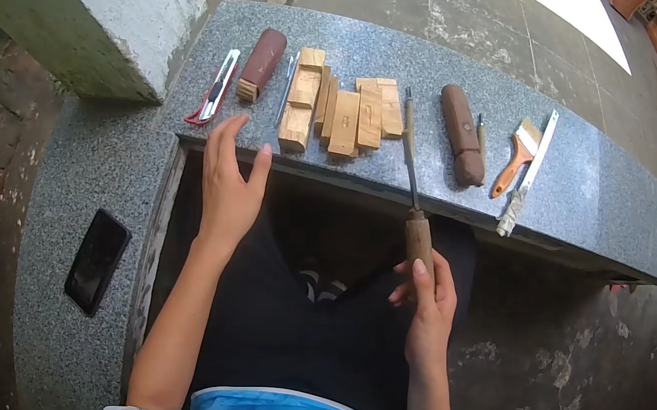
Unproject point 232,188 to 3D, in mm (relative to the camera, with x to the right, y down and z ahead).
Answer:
(-109, -19, 343)

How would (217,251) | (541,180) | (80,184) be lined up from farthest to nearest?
(541,180) → (80,184) → (217,251)

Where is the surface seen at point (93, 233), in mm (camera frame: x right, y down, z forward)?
(-353, 42, 366)

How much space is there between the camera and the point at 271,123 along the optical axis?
1.418ft

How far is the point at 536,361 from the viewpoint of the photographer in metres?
1.037

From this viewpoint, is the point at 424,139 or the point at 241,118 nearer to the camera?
the point at 241,118

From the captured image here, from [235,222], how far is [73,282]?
0.310 metres

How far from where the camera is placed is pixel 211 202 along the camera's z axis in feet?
1.117

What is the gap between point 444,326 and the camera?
32.6cm

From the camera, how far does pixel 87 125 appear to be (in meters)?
0.406

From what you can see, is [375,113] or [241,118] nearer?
[241,118]

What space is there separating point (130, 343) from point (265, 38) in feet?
1.686

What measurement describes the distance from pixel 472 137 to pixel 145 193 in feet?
1.604

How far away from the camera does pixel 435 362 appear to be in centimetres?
32.1

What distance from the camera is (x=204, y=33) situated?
1.506ft

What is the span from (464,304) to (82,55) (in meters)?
1.270

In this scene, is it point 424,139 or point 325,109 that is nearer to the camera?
point 325,109

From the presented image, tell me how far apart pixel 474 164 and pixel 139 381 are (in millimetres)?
519

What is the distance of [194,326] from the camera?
321 mm

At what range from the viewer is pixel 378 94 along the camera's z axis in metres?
0.434

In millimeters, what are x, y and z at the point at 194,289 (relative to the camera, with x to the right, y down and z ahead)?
(-152, 96, 320)

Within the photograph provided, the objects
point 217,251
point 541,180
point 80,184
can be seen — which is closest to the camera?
point 217,251

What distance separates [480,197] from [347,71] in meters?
0.289
